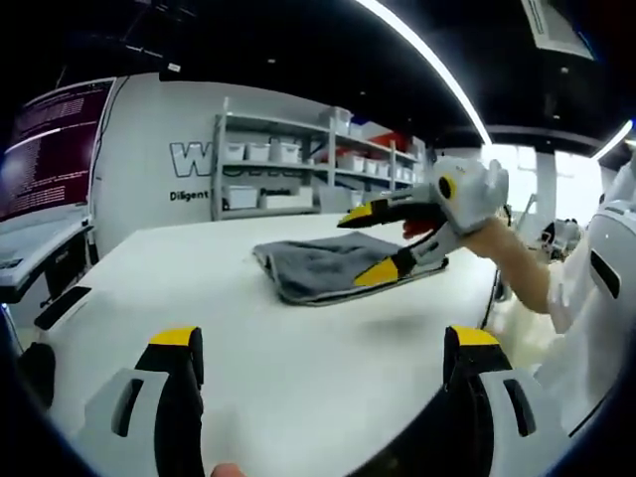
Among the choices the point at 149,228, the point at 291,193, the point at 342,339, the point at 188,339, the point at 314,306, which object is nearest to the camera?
the point at 188,339

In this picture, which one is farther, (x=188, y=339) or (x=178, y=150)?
(x=178, y=150)

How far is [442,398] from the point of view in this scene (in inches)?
4.38

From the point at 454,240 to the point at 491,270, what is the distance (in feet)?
1.06

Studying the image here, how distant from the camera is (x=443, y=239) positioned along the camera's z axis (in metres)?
0.21

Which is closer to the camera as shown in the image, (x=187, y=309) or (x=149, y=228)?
(x=187, y=309)

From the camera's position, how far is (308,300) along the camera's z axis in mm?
280

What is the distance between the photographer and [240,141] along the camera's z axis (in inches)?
100.75

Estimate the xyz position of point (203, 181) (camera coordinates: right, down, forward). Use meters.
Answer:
(-1.560, -0.752, 2.369)

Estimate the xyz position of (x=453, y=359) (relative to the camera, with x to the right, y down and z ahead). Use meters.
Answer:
(0.062, 0.057, 0.074)

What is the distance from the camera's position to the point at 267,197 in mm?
2570

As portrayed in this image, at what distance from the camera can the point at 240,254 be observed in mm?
493

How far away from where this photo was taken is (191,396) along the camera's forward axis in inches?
2.00

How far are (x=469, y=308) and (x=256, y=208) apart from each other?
2.58 m

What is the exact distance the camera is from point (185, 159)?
214.4 cm

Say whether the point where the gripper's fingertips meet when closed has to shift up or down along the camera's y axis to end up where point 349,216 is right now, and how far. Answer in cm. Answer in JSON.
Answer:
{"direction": "up", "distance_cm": 7.9}

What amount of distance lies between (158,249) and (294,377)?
0.58 metres

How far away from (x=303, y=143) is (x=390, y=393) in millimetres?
3524

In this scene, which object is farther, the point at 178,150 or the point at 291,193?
the point at 291,193

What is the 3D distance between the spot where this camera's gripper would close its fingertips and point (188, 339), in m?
0.08

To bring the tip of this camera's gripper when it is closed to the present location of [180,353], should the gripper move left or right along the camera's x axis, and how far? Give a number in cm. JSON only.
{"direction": "left", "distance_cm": 6.1}

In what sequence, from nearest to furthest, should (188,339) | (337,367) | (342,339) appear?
(188,339) → (337,367) → (342,339)

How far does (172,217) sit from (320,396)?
2.84 metres

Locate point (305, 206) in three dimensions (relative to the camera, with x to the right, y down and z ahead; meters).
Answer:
(-0.239, -0.454, 2.897)

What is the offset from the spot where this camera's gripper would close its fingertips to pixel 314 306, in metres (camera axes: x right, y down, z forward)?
(-0.009, 0.041, 0.151)

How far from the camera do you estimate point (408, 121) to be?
4.18 meters

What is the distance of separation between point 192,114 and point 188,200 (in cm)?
117.4
